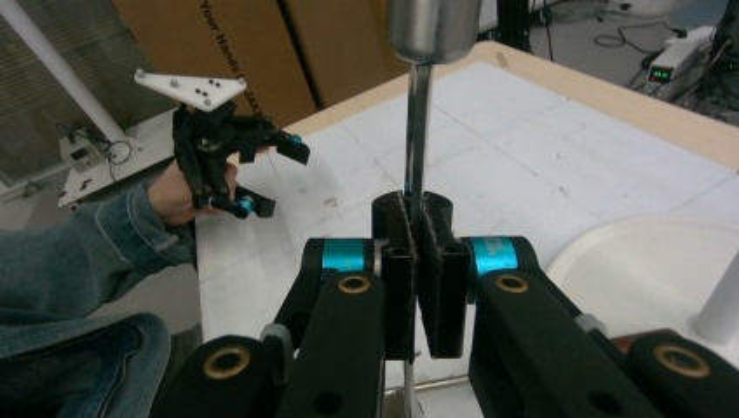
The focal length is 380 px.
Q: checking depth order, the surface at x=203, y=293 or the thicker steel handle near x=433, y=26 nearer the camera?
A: I'd say the thicker steel handle near x=433, y=26.
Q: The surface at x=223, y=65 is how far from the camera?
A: Depth: 177.7 cm.
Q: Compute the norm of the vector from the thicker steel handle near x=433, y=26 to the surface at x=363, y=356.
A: My estimate is 6.2 cm.
